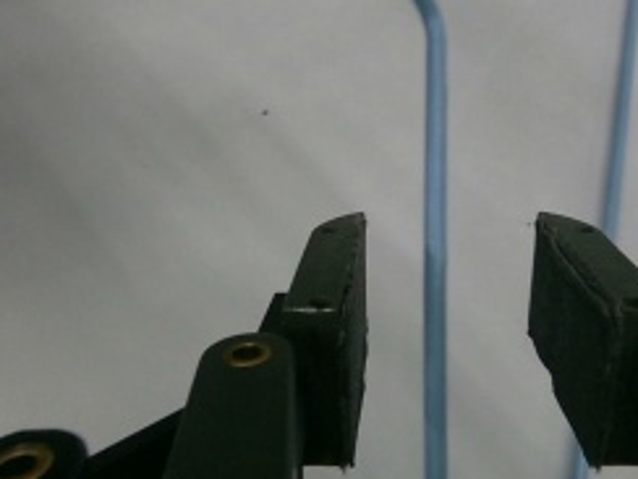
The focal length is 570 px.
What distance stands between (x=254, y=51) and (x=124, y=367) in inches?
4.95

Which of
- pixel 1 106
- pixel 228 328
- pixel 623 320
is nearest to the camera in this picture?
pixel 623 320

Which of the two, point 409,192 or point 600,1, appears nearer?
point 409,192

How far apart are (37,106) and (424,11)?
0.504 feet

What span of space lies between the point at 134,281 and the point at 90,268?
0.016m

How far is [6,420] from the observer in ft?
0.592

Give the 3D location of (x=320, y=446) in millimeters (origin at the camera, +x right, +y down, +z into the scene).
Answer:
(0, 28, 78)

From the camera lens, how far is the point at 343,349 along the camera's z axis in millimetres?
76

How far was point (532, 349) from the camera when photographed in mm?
161

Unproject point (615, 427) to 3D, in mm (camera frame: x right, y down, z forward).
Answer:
(38, 24, 68)

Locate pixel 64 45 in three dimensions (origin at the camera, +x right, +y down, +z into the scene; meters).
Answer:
(-0.101, -0.078, 0.243)

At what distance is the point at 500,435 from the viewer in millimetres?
153

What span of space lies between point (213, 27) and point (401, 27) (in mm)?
76

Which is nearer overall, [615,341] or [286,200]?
[615,341]

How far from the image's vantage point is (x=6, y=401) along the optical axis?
0.183 m

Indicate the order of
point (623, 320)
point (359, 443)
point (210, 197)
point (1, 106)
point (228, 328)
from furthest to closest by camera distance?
point (1, 106) → point (210, 197) → point (228, 328) → point (359, 443) → point (623, 320)

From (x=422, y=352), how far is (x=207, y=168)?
99 millimetres

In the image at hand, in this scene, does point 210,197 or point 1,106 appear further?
point 1,106

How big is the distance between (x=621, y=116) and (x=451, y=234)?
0.077 m

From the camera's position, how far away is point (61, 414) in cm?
17.8

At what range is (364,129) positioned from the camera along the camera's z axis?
20.3 centimetres

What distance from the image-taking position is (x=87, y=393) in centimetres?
18.0

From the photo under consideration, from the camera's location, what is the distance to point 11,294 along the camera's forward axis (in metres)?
0.198
